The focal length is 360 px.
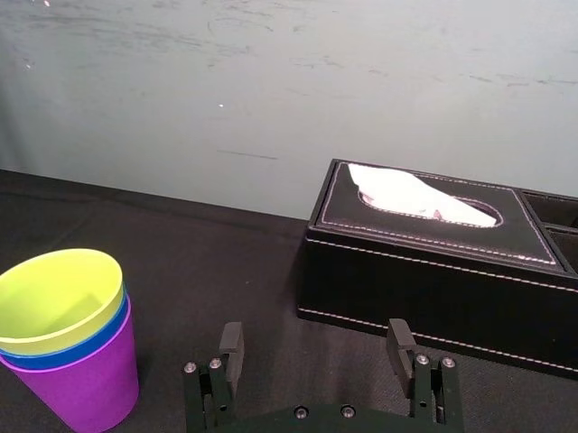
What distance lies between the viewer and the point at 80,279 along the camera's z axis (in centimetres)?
21.0

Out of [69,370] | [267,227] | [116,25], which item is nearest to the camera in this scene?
[69,370]

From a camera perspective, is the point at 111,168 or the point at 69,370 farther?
the point at 111,168

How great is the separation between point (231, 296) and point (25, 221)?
0.261 metres

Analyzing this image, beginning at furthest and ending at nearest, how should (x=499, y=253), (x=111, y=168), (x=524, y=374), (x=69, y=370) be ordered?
(x=111, y=168)
(x=524, y=374)
(x=499, y=253)
(x=69, y=370)

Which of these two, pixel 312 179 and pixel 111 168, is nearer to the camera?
pixel 312 179

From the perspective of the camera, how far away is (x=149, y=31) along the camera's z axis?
602 millimetres

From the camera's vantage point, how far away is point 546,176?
583 millimetres

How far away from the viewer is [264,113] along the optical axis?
2.080 ft

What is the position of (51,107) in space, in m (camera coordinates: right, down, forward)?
(-0.500, -0.237, 0.729)

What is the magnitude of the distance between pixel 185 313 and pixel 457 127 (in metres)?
0.505

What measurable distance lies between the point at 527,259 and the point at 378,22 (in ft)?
1.403

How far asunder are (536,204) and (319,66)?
15.25 inches

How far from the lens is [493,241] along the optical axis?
25.2 cm

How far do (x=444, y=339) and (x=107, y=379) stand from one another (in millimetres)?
238

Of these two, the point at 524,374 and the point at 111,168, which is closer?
the point at 524,374

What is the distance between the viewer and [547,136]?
0.549 metres

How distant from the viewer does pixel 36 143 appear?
787 millimetres

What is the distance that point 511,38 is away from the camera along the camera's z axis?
49.2cm

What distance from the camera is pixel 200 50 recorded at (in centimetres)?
60.0

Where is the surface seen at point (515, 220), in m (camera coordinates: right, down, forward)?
(0.174, -0.001, 0.276)

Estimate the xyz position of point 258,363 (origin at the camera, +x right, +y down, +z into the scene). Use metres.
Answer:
(-0.025, 0.106, 0.267)

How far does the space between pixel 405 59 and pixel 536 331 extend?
432 mm
